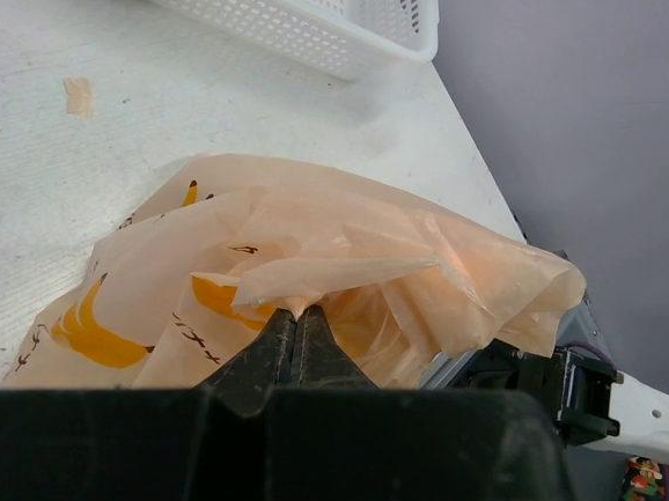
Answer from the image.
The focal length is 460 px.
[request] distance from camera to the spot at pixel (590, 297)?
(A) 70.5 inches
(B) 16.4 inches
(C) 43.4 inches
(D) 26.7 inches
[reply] (D)
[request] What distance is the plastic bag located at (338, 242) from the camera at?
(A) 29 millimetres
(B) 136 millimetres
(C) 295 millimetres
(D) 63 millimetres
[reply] (B)
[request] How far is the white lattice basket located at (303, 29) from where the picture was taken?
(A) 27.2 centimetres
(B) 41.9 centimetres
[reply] (B)
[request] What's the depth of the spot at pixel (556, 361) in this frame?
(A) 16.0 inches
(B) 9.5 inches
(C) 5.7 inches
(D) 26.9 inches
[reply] (A)
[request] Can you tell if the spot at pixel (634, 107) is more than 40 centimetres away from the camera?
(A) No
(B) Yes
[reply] (B)
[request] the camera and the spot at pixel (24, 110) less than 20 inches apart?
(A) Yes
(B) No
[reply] (A)
